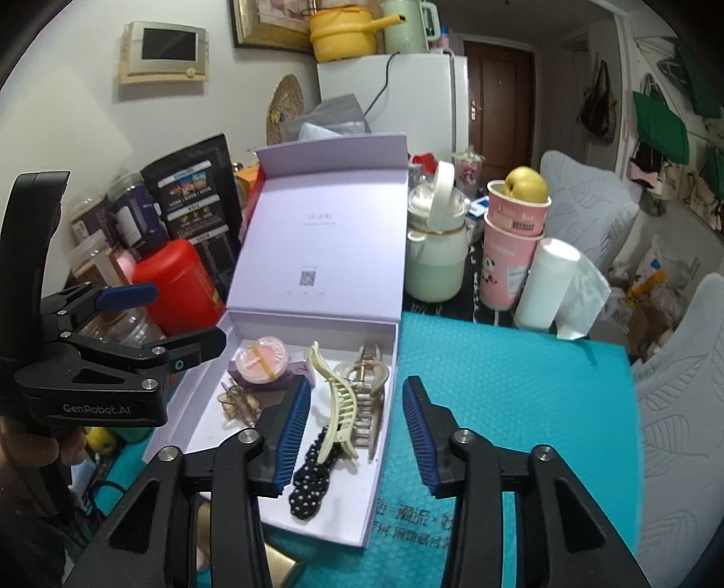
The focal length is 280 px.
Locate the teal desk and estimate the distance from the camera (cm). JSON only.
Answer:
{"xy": [506, 375], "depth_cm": 28.6}

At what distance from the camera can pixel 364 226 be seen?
333mm

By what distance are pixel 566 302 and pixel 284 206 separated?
417mm

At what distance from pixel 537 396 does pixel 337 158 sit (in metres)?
0.404

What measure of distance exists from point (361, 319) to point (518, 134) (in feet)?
12.460

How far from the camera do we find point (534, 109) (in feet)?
7.212

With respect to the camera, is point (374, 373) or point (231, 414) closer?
point (374, 373)

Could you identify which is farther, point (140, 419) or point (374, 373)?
point (374, 373)

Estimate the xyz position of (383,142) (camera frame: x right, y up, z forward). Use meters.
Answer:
(0.036, 0.223, 0.324)

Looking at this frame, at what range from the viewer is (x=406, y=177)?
13.69 inches

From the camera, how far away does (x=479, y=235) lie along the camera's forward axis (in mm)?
523

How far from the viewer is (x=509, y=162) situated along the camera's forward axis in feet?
9.472

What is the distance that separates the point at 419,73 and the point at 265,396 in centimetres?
96.2

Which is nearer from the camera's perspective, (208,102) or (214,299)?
(214,299)

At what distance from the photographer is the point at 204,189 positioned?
33.1cm

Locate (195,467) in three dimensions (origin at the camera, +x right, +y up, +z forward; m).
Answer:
(-0.049, -0.048, 0.065)

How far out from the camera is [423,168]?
25.43 inches

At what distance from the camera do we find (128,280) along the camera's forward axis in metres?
0.267
